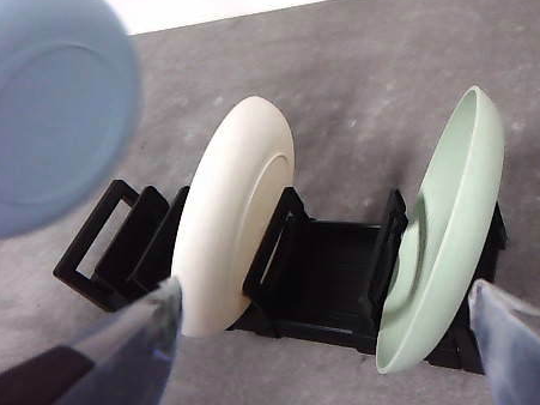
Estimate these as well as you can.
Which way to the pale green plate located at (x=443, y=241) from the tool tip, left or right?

Right

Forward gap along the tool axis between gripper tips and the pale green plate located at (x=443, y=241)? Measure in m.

Approx. 0.131 m

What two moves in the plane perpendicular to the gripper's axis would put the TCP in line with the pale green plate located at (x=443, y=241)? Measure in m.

Right: 0.058 m and down: 0.050 m

